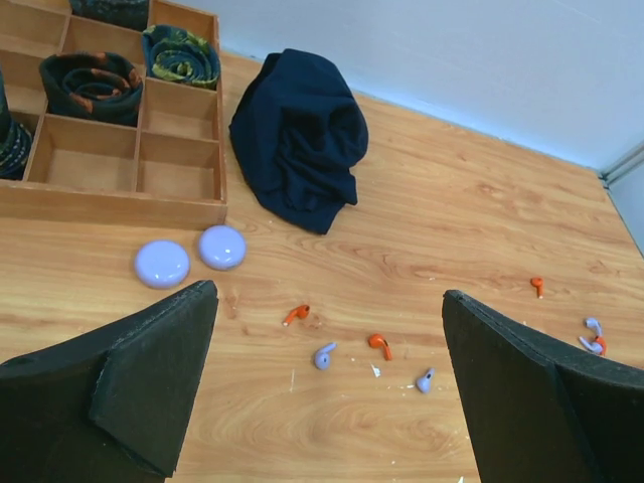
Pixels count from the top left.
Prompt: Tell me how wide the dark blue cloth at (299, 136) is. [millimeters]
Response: 166 millimeters

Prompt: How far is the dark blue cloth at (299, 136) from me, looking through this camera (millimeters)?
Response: 459 millimeters

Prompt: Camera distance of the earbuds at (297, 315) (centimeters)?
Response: 41.7 centimeters

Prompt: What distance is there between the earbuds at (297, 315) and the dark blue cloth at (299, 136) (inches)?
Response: 8.1 inches

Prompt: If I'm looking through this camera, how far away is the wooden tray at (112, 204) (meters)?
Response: 0.367 meters

